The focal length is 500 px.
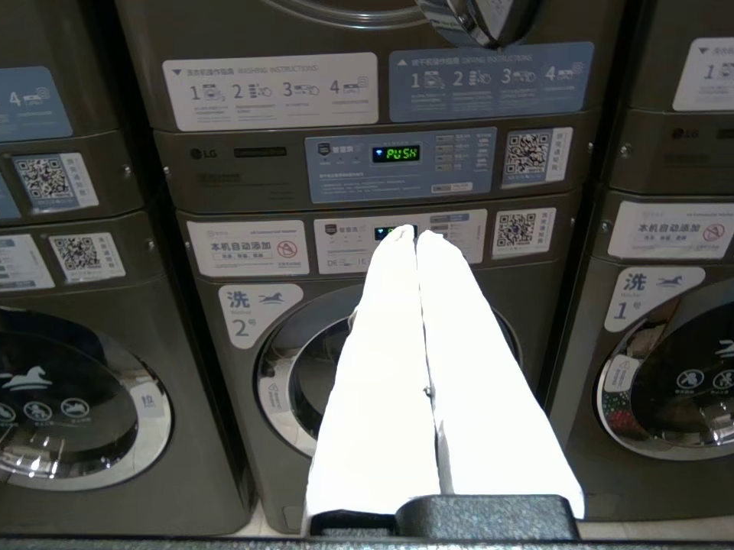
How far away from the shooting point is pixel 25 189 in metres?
0.756

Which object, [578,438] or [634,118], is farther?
[578,438]

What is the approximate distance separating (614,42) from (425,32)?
273 millimetres

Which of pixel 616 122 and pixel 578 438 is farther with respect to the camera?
pixel 578 438

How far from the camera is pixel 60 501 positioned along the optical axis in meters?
1.225

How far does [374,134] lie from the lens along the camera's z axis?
0.726 m

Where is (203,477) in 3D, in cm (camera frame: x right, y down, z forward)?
(-39.7, 49.3, 121.8)

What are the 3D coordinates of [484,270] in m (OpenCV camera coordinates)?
(0.206, -0.007, 0.883)

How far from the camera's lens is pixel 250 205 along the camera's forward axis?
2.583 ft

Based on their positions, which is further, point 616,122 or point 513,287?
point 513,287

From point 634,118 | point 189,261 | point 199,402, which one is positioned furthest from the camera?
point 199,402

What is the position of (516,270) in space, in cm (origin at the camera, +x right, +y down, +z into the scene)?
(26.7, -0.9, 89.9)

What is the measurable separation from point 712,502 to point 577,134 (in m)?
1.153

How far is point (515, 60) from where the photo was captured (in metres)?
0.685

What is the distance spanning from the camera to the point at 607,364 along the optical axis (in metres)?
1.015

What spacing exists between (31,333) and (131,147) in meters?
0.428

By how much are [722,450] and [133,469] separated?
4.515 feet

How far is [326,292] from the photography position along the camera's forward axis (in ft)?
2.919

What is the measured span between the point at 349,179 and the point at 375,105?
11.6cm

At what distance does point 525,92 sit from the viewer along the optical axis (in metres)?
0.711

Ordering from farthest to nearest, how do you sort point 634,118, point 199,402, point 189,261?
point 199,402 > point 189,261 > point 634,118

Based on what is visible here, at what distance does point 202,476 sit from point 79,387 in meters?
0.376

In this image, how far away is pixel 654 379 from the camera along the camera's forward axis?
1041mm
